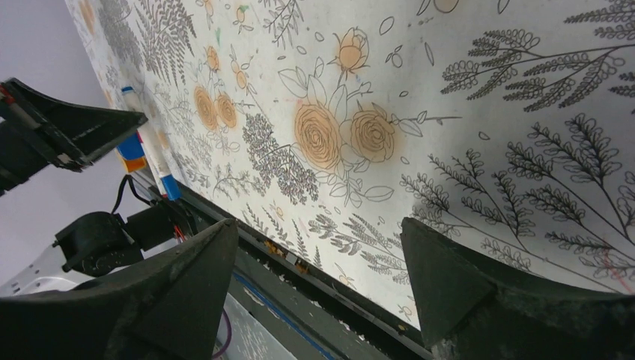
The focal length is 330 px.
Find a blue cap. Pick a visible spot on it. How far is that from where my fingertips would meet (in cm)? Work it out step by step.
Where the fingertips would meet: pixel (318, 223), depth ≈ 14.9 cm
Blue cap: pixel (171, 185), depth ≈ 46.8 cm
Ahead = object depth - fingertip depth = 46.8 - 14.9 = 31.9 cm
Right of the fingertips ≈ -21.6 cm
Down from the fingertips ≈ -1.6 cm
Total distance = sqrt(ahead^2 + right^2 + down^2) = sqrt(31.9^2 + (-21.6)^2 + (-1.6)^2) = 38.6 cm
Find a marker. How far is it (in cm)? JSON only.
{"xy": [150, 144], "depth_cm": 45.1}
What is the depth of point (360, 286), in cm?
21.5
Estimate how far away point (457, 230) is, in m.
0.140
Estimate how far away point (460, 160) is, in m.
0.127
